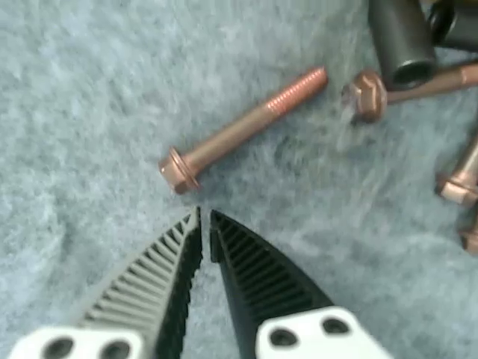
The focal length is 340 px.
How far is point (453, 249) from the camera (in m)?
0.148
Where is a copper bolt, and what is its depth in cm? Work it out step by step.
Position in the image: (246, 126)
Edge pixels: (164, 178), (320, 90)
Size in the image = √((320 - 164)² + (178 - 90)²) = 179 px
True size ≈ 6.9 cm
Depth = focal length × true size / size in the image = 340 × 6.9 / 179 = 13.1 cm
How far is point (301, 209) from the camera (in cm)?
14.4
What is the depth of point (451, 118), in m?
0.138
